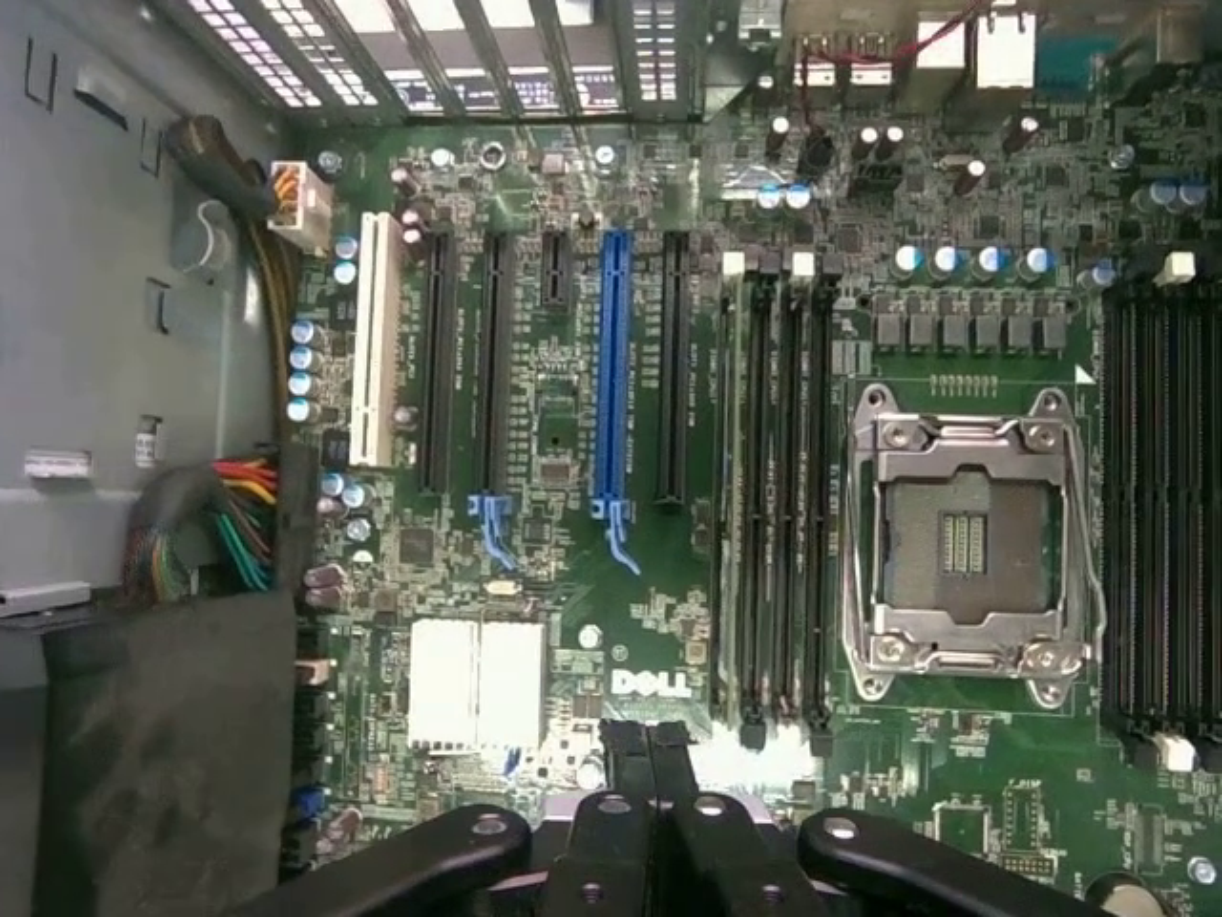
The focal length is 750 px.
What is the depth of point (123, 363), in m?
0.198
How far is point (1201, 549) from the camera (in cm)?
23.8
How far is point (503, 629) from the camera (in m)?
0.251
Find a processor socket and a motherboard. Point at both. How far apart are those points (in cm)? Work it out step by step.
Processor socket: pixel (969, 574), depth ~ 24.1 cm
Motherboard: pixel (753, 425), depth ~ 25.1 cm
Offset across the image ~ 8.4 cm
Depth offset = 25.1 - 24.1 = 1.0 cm
Total distance = sqrt(offset across the image**2 + depth offset**2) = sqrt(8.4**2 + 1.0**2) = 8.5 cm
